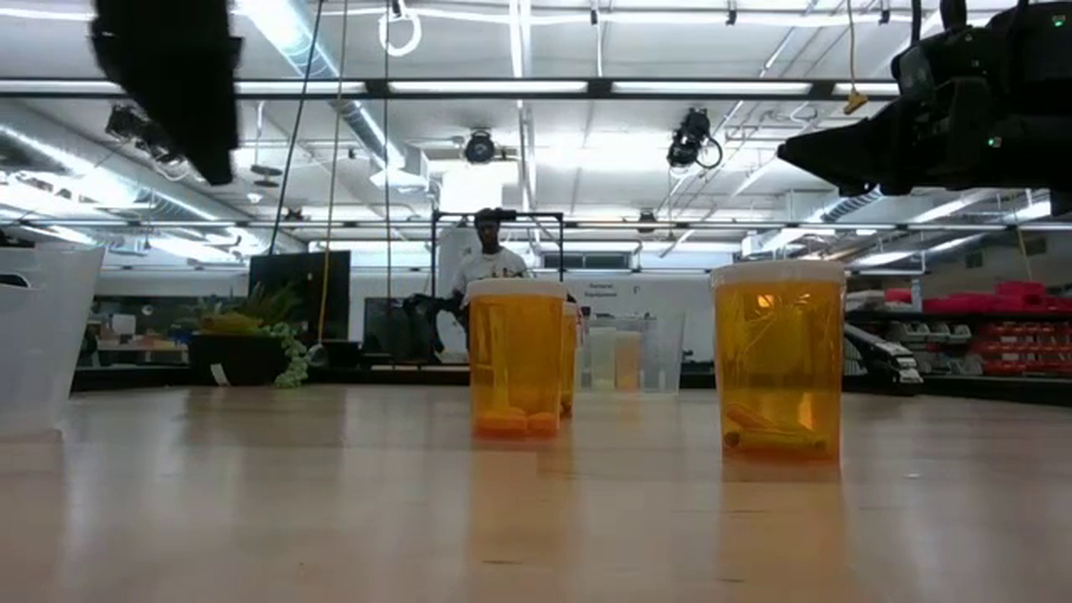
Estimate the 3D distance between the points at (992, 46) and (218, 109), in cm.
47.4
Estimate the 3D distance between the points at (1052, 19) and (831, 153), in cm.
17.7
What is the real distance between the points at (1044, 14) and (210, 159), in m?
0.557
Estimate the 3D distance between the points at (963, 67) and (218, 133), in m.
0.460
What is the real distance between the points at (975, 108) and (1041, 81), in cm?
12.1
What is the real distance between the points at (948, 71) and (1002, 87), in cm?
6.8
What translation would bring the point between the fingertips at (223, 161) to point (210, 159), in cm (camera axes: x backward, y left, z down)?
-1.7, 1.5, -0.5
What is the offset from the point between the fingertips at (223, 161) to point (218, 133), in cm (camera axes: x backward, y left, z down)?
2.3, -1.1, -0.5
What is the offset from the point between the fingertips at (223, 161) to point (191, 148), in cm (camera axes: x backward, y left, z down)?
-1.3, 2.2, -0.9
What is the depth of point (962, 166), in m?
0.340
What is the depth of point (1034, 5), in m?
0.401
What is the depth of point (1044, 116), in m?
0.392
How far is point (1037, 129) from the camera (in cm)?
38.8
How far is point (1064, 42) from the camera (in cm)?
39.1
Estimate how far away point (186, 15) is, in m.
0.194
